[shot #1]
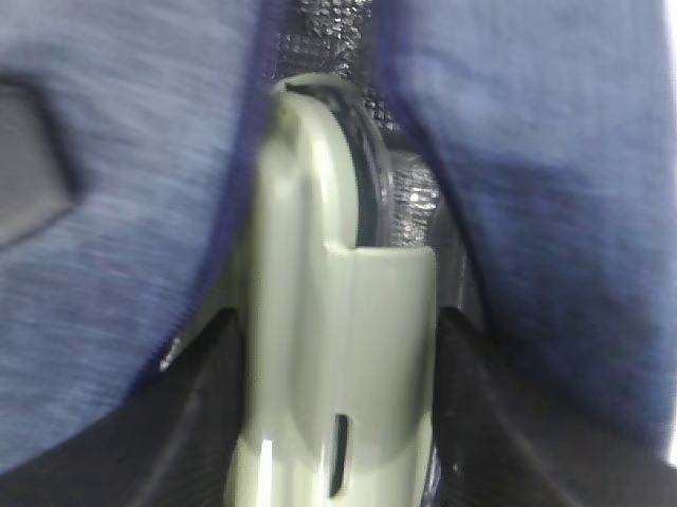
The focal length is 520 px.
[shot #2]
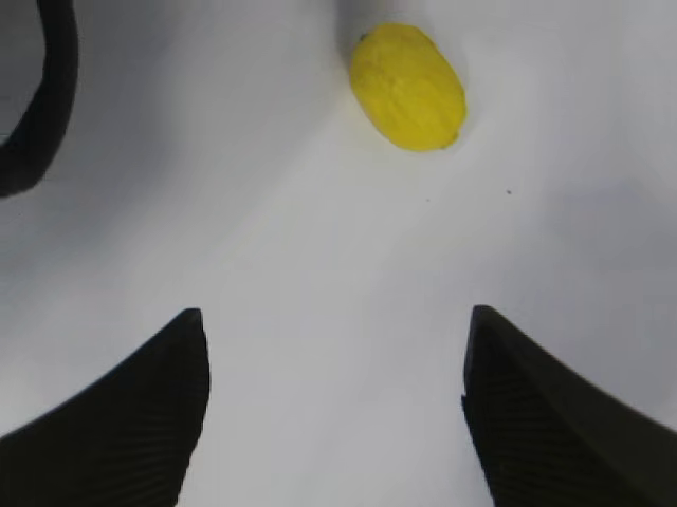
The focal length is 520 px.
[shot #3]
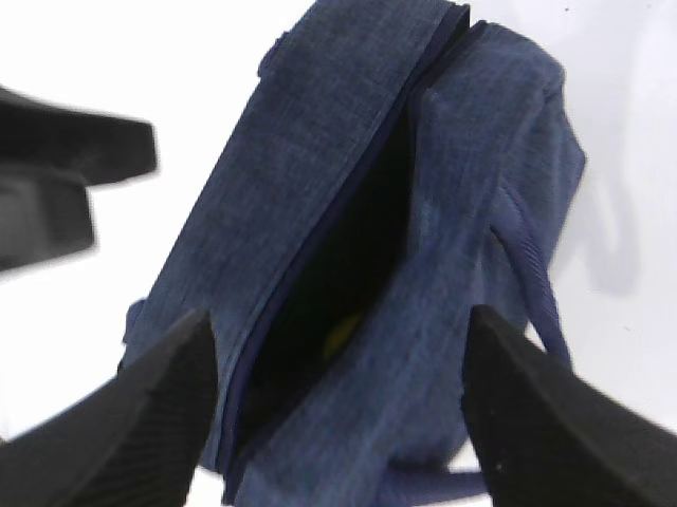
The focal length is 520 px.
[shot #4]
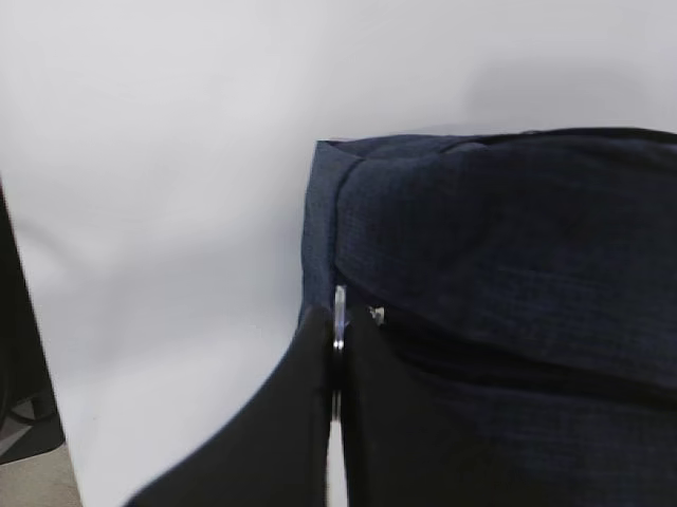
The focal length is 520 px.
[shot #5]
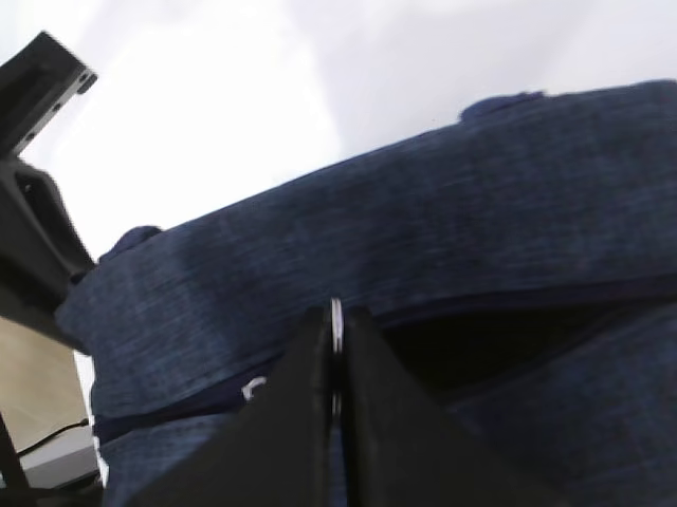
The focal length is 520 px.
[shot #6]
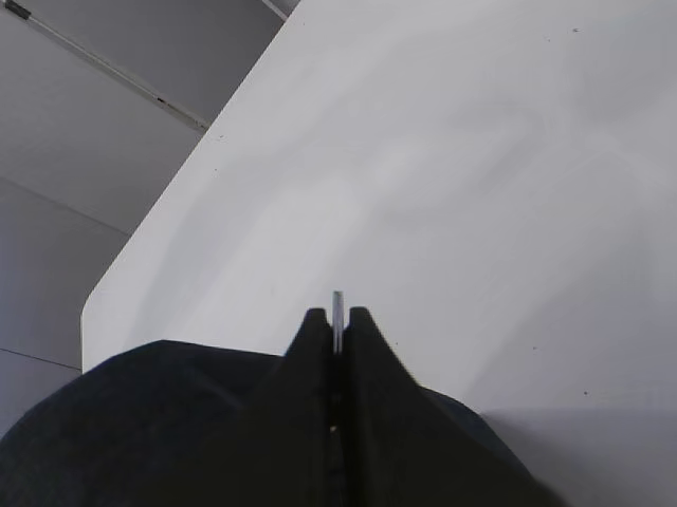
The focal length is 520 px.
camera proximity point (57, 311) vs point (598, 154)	point (598, 154)
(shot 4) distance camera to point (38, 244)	26 cm
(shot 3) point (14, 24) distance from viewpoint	58 cm
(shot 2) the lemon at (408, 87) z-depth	24 cm
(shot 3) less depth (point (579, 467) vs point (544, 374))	point (579, 467)
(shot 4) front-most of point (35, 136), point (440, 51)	point (35, 136)
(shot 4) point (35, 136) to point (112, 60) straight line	5 cm
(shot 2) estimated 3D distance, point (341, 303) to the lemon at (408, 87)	12 cm
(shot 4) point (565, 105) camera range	33 cm
